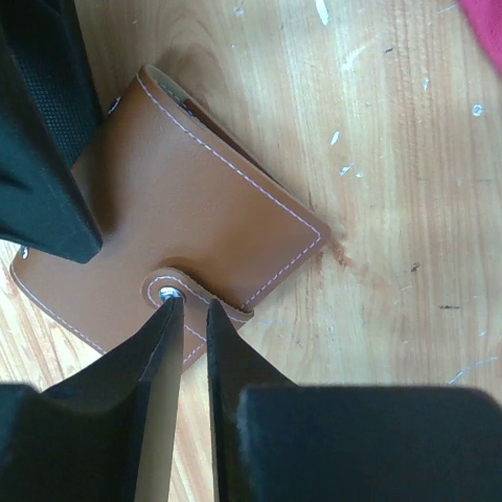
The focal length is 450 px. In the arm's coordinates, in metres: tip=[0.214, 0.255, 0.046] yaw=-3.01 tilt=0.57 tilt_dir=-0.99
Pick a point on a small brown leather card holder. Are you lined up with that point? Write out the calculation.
Small brown leather card holder: at (209, 232)
Spot straight below the gripper: (197, 300)
Error right in the image ~ 0.004 m
Error up in the image ~ 0.023 m
Image right, in the arm's axes = (cos(yaw), sin(yaw)) = (cos(-3.01), sin(-3.01)) = (-0.991, -0.131)
Image up, in the arm's axes = (-sin(yaw), cos(yaw)) = (0.131, -0.991)
Move = error right * image right + error up * image up = 0.004 * (-0.991, -0.131) + 0.023 * (0.131, -0.991) = (-0.001, -0.023) m
Goal = tip + move = (0.214, 0.255) + (-0.001, -0.023) = (0.213, 0.232) m
Length of the move = sqrt((-0.001)**2 + (-0.023)**2) = 0.023 m
Lined up (within 0.02 m)? 0.023 >= 0.02, so no
